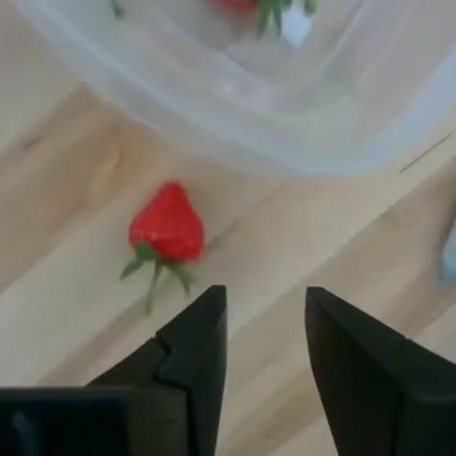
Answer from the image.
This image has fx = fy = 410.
Operator: Of the right or left border of the picture, which does the tupperware at (x=303, y=114) sit nearer to?
Robot: right
Operator: A person stands across from the camera looking straight at it. To that person, is the loose strawberry at (x=166, y=228) on the right or left side of the tupperware at (x=303, y=114)?
Robot: right
